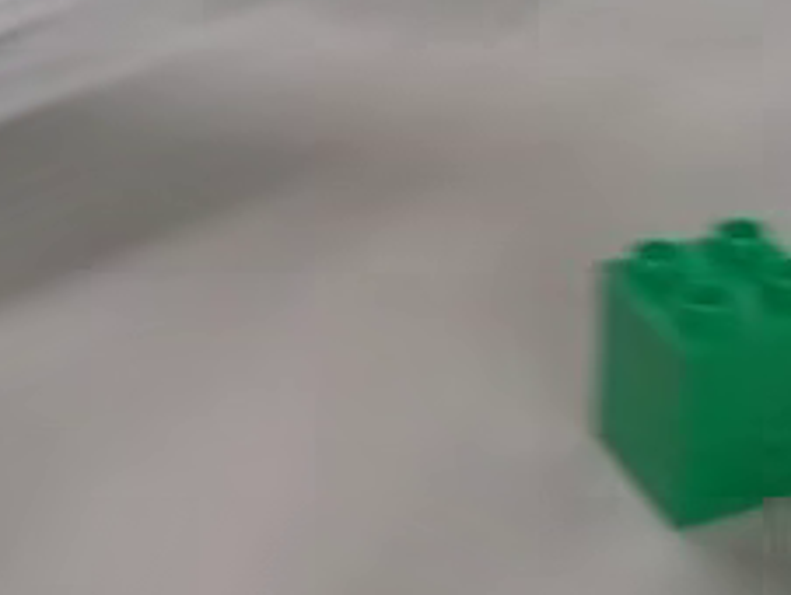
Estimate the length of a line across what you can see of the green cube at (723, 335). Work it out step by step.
True size ≈ 5.2 cm
Edge pixels: (715, 514), (729, 221)
Apparent size = sqrt((729 - 715)^2 + (514 - 221)^2) = 293 px
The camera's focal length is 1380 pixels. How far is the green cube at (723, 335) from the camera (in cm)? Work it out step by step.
Depth = focal length * true size / apparent size = 1380 * 5.2 / 293 = 24.5 cm
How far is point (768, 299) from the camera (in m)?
0.230
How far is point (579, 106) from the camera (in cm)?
37.8
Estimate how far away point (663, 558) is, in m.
0.236
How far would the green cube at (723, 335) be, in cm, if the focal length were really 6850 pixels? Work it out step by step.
Depth = focal length * true size / apparent size = 6850 * 5.2 / 293 = 121.6 cm
